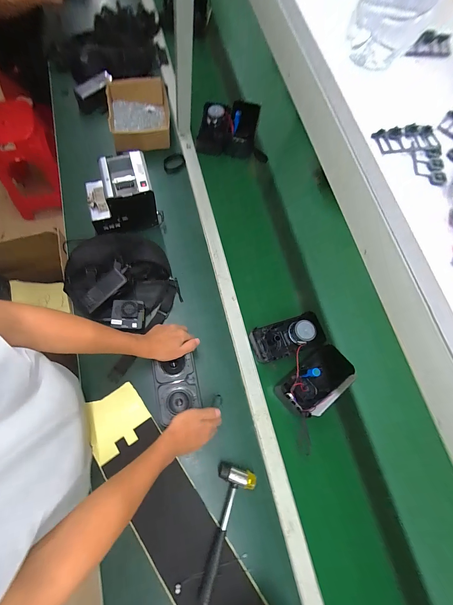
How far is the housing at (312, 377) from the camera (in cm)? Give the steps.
Edges: (343, 355), (289, 410)
Actual size ≈ 18.7 cm
Size in the image = √((343 − 289)² + (410 − 355)²) = 77 px
Focal length ≈ 260 px
Depth = focal length × actual size ÷ size in the image = 260 × 18.7 ÷ 77 = 63.1 cm
